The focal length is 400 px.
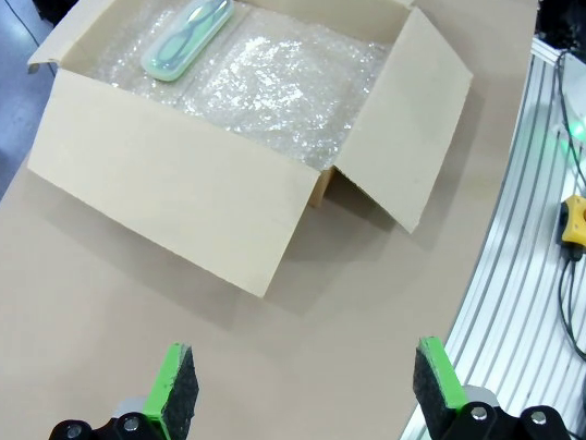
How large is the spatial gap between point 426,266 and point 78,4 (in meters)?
0.569

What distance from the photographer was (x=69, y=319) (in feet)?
1.337

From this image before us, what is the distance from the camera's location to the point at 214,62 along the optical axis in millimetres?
495

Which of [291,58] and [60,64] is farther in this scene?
[291,58]

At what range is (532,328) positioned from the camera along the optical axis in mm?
543

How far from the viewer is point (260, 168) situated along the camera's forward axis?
1.172 feet

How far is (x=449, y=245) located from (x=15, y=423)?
1.930 feet

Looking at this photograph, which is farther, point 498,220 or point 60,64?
point 498,220

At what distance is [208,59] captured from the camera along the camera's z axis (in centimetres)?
49.7

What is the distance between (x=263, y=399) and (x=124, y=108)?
339mm

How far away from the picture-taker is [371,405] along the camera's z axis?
1.264 feet

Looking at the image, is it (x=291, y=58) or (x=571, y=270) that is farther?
(x=571, y=270)

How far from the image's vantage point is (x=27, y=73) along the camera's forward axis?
5.326 feet

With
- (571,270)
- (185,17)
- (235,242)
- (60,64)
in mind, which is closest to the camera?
(235,242)

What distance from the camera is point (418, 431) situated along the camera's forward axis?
19.34 inches

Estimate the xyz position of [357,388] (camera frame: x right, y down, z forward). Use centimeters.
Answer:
(6.9, 17.9, 39.1)

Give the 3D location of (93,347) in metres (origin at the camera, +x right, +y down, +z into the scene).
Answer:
(-0.232, 0.145, 0.399)

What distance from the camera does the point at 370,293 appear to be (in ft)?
1.380

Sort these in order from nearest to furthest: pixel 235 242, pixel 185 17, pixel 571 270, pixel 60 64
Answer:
pixel 235 242 < pixel 60 64 < pixel 185 17 < pixel 571 270

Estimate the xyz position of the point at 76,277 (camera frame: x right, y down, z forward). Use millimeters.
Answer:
(-260, 66, 422)

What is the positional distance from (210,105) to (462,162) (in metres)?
0.325

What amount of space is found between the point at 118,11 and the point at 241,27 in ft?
0.577

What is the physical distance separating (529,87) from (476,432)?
31.81 inches
